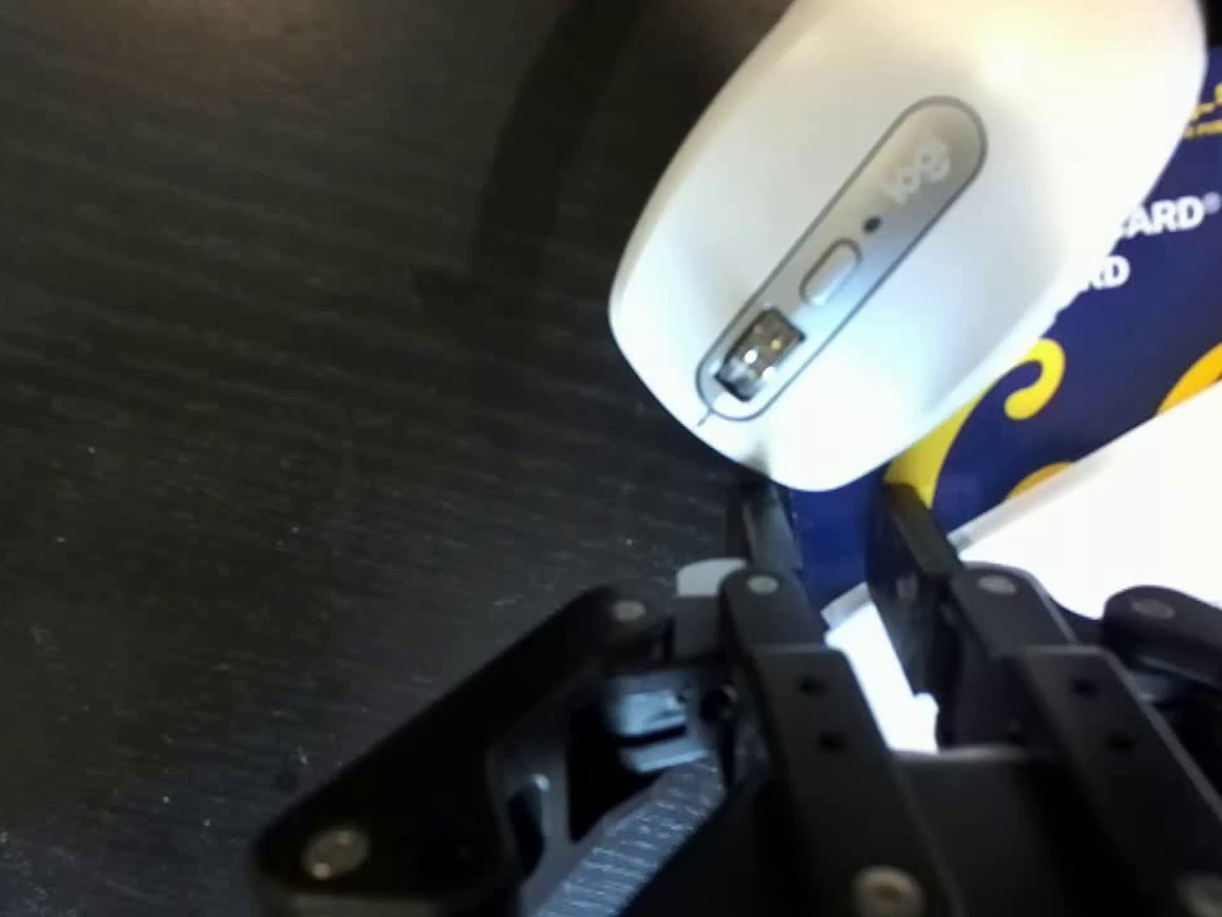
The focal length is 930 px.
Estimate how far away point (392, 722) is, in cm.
19.8
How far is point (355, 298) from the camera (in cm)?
17.7
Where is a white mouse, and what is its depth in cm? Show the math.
Location: (899, 228)
Edge pixels: (742, 65), (1063, 306)
Span in pixels = sqrt((1063 - 742)^2 + (306 - 65)^2) = 401 px
True span: about 5.7 cm
Depth = focal length * true span / span in pixels = 930 * 5.7 / 401 = 13.2 cm
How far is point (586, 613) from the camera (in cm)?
11.9
